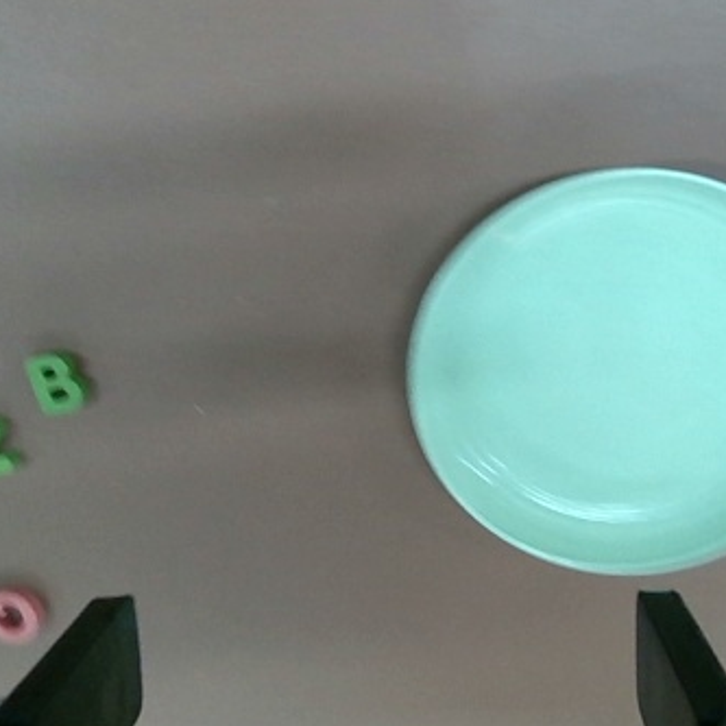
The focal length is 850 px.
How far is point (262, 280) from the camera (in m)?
0.409
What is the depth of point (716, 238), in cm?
38.1
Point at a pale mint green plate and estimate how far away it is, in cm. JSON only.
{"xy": [635, 363], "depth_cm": 40.3}
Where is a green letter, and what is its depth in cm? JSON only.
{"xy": [57, 382], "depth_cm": 42.6}
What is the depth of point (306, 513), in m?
0.445
